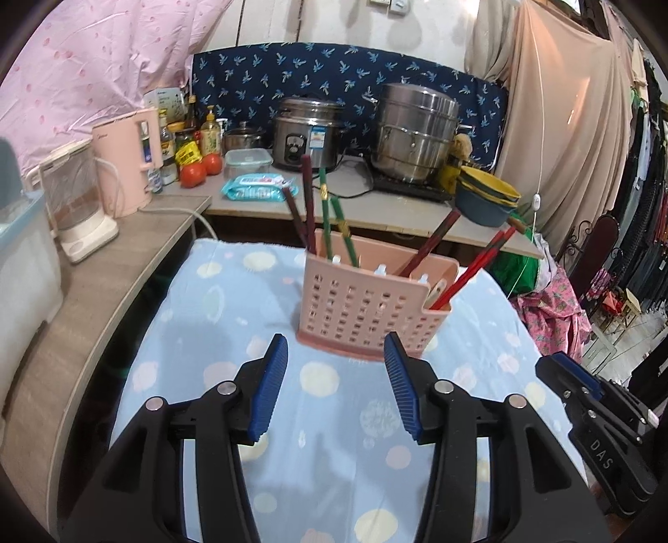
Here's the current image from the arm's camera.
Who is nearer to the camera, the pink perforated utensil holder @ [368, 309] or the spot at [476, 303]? pink perforated utensil holder @ [368, 309]
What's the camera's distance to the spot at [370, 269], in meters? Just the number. 0.329
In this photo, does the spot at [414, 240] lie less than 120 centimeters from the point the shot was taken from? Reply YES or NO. YES
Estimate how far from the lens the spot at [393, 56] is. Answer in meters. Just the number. 0.765
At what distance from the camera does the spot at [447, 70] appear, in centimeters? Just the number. 78.0
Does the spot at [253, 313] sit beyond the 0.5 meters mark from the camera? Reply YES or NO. NO
